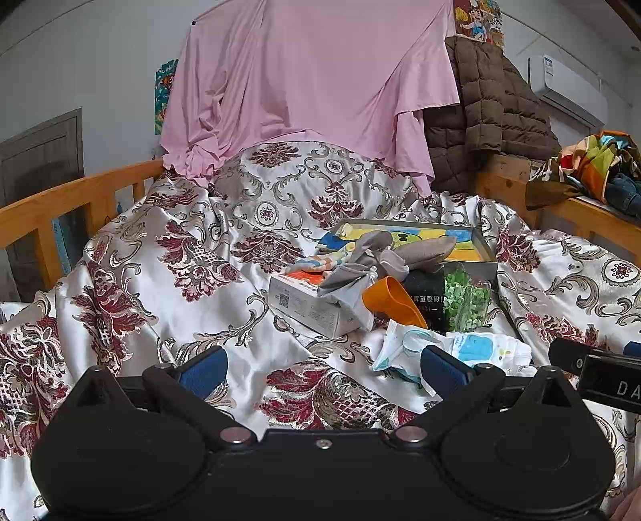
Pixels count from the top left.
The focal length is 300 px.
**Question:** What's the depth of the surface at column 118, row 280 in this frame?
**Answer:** 32 centimetres

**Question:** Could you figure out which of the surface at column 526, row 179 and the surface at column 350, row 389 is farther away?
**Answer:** The surface at column 526, row 179

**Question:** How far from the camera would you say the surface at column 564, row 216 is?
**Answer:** 55 centimetres

